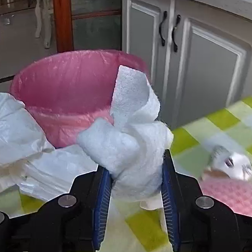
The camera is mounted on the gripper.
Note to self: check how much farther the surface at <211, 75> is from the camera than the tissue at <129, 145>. 53.8 cm.
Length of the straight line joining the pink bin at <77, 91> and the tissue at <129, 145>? 44.7 cm.
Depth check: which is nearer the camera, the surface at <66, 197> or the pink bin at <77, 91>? The surface at <66, 197>.
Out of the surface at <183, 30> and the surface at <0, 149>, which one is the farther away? The surface at <183, 30>.
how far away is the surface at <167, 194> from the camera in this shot 9.4 cm.
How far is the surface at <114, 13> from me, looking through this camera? 118.0 cm.
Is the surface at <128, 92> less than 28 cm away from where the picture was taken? Yes.
